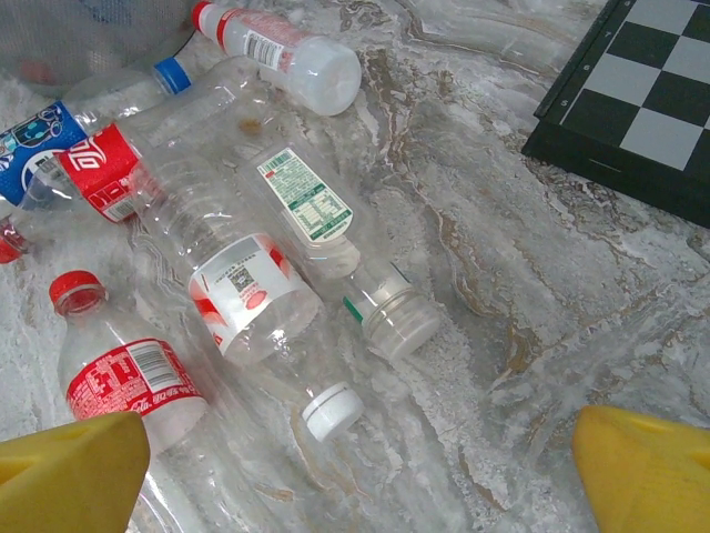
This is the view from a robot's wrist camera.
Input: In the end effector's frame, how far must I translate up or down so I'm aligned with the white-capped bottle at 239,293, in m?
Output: 0.046 m down
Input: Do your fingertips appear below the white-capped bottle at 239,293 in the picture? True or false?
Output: true
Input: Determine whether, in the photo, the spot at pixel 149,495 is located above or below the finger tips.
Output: below
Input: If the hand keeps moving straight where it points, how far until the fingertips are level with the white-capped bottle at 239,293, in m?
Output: 0.146 m
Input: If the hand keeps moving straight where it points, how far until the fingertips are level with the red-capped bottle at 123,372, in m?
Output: 0.119 m
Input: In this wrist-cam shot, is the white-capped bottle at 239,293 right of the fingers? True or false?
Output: false
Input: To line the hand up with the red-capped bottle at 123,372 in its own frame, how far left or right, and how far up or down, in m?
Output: 0.128 m left; 0.080 m down
